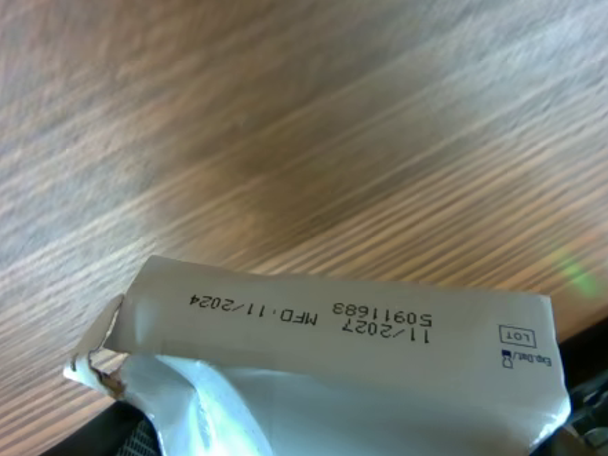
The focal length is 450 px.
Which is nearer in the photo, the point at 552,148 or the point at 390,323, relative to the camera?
the point at 390,323

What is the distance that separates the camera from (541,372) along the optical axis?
2.78 inches

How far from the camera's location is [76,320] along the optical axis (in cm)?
14.4

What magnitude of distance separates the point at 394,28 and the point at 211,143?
0.184ft

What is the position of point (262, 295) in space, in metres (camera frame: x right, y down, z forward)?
(-0.008, 0.013, 0.086)

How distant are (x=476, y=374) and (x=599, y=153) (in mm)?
149

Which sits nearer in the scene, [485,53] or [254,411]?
[254,411]

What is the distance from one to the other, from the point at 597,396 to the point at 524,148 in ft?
0.816

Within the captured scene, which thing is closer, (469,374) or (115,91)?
(469,374)

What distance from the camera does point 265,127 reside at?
12.0 cm

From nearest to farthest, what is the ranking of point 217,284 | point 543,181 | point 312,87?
point 217,284, point 312,87, point 543,181

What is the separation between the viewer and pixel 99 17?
9.2cm

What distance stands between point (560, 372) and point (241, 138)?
9.0 centimetres

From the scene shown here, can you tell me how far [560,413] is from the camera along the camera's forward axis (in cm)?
6.6

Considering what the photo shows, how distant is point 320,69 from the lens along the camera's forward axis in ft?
0.374

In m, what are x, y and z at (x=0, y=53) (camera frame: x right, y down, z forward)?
(-0.061, -0.035, 0.091)

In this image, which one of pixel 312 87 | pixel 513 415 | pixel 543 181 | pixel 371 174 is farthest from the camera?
pixel 543 181

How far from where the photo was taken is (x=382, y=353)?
7.5cm

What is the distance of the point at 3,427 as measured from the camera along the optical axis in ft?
0.549

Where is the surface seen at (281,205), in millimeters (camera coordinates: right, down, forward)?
(-7, -7, 140)

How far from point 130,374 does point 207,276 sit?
0.022 meters

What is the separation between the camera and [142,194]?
0.122 m

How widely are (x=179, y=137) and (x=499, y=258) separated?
0.153 m
